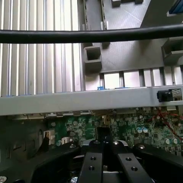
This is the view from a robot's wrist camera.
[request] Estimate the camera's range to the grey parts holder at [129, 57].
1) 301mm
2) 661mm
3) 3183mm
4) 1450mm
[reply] 1
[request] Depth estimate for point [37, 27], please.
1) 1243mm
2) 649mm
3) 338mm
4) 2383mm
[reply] 3
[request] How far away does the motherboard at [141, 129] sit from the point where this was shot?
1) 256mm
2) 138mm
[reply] 1
